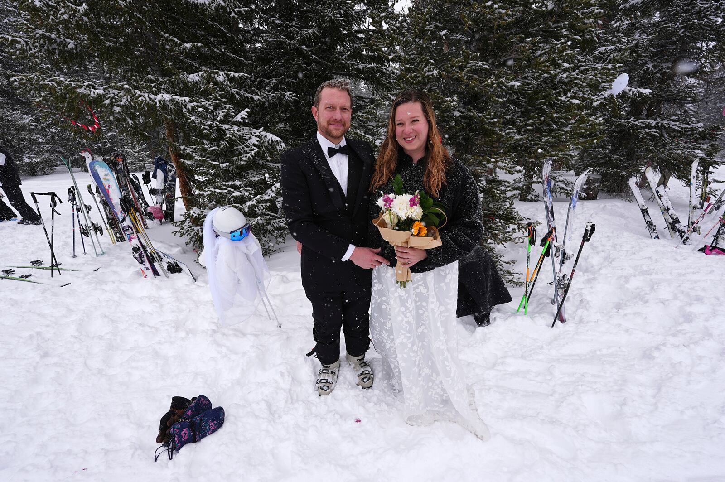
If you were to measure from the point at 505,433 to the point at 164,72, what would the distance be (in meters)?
8.23

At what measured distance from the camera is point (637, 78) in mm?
9117

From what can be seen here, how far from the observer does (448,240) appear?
2107mm

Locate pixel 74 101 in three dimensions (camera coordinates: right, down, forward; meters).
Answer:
(-5.02, -2.43, 5.09)

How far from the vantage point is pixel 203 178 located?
18.6 ft

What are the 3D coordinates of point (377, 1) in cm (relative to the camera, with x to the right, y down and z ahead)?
(33, -541, 660)

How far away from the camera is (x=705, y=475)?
6.47 ft

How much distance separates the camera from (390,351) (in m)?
2.69

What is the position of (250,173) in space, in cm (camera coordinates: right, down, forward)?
(-241, -146, 631)

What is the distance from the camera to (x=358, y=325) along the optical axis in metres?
2.87

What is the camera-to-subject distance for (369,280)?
266 cm

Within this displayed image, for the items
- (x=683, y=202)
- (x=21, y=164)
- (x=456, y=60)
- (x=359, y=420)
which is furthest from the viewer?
(x=21, y=164)

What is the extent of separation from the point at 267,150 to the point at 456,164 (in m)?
4.92

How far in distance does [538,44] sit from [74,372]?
25.7 ft

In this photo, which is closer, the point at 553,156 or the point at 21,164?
the point at 553,156

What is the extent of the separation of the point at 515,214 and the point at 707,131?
6871 millimetres

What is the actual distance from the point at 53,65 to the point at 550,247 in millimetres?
9204

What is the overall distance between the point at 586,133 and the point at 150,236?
10.3 m

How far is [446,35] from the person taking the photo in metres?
5.20

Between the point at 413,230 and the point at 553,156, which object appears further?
the point at 553,156

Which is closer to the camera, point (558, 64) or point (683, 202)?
point (558, 64)

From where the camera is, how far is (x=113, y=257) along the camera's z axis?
6.10 meters

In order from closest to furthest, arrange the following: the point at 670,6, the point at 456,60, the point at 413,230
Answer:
the point at 413,230
the point at 456,60
the point at 670,6
